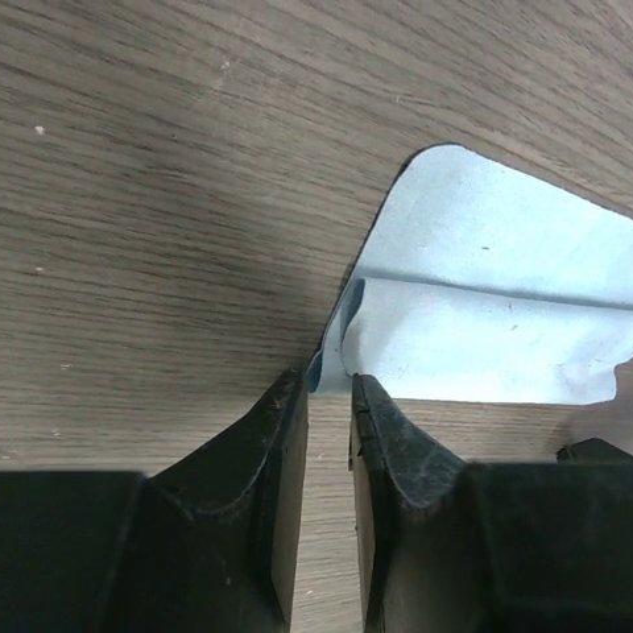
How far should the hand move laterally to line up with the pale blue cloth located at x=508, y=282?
It's 5.3 centimetres right.

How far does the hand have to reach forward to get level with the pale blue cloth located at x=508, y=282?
3.2 centimetres.

